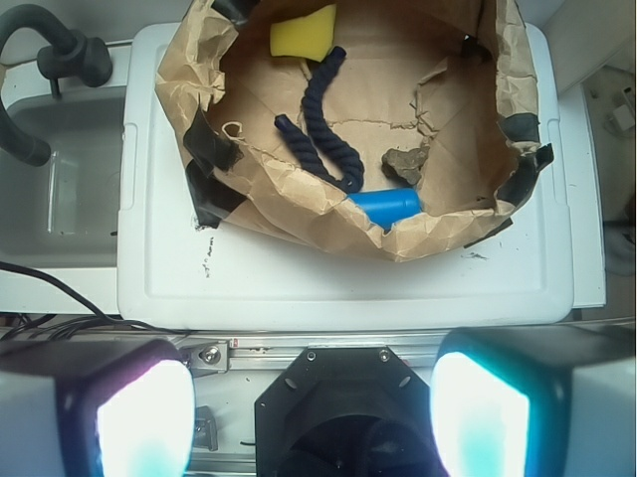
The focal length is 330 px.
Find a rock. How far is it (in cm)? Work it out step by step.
Pixel: (403, 164)
Opposite edges: (382, 166), (421, 166)
Size in pixels = 421 − 382 = 39 px
Physical size ≈ 3.5 cm
Distance = focal length × physical size ÷ size in pixels = 330 × 3.5 ÷ 39 = 29.6 cm
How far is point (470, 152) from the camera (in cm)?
29.1
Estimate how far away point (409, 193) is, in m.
0.272
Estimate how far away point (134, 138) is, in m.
0.294
